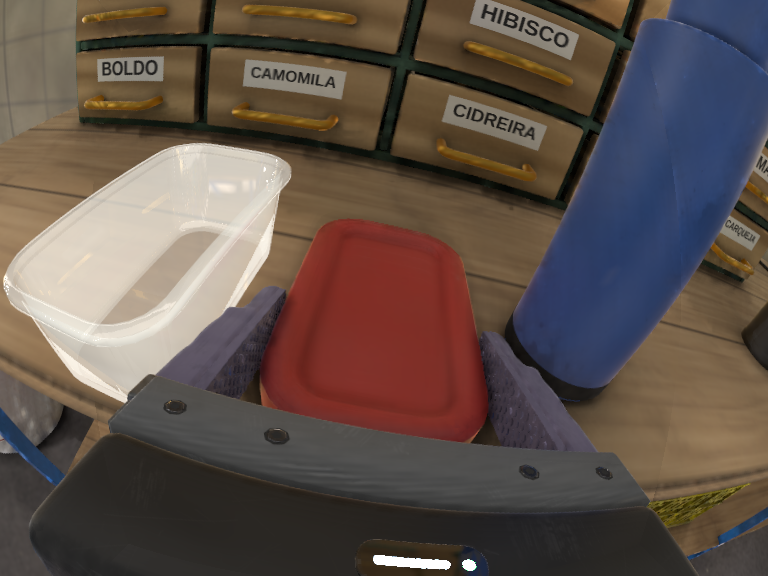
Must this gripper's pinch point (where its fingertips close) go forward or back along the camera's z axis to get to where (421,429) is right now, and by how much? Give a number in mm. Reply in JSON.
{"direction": "back", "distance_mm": 51}

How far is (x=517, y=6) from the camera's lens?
0.911 feet

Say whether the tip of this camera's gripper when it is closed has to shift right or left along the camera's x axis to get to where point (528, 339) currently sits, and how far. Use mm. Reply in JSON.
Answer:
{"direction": "right", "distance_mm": 79}

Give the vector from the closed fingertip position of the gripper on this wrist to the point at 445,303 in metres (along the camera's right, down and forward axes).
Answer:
(0.035, -0.013, 0.023)

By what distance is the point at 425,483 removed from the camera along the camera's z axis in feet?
0.197

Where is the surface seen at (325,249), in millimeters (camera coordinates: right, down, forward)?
(-34, -23, 219)

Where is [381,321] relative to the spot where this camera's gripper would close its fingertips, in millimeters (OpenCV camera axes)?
(0, -6, 0)

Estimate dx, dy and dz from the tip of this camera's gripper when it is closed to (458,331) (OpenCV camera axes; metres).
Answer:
(0.038, 0.000, 0.000)

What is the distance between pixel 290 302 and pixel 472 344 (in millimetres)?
90

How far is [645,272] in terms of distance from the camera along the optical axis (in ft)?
0.445

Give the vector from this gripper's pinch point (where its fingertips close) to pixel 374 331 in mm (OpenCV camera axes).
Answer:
(-3, -1, -7)

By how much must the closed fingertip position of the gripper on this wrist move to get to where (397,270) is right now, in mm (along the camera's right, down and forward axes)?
(9, -32, 41)

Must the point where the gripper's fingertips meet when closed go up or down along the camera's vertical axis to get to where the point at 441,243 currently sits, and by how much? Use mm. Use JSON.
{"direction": "up", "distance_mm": 53}

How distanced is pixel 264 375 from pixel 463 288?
126mm

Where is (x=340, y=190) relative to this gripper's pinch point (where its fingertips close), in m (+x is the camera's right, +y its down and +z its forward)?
(-0.038, -0.110, 0.146)

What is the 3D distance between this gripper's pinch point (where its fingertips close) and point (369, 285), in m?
0.033

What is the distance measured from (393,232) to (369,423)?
5.98 inches

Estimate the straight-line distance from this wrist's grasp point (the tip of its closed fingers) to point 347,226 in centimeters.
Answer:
9.3

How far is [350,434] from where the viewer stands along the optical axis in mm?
70

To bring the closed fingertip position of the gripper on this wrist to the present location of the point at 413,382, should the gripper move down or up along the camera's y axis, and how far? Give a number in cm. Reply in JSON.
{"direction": "down", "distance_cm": 1.8}
